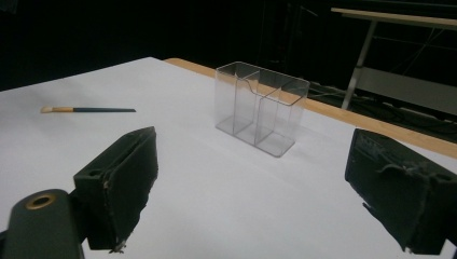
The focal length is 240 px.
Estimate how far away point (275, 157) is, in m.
0.34
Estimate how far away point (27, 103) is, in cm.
44.0
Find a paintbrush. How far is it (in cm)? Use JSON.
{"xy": [46, 109], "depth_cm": 42.0}
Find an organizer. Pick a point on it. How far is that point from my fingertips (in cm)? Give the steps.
Where the fingertips would meet: at (246, 143), depth ≈ 11.2 cm
Organizer: at (272, 107), depth ≈ 30.9 cm
Forward = object depth − fingertip depth = 30.9 − 11.2 = 19.7 cm
Right of the fingertips ≈ 4.9 cm
Down from the fingertips ≈ -3.5 cm
Total distance = √(forward² + right² + down²) = √(19.7² + 4.9² + (-3.5)²) = 20.6 cm
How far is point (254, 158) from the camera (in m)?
0.34
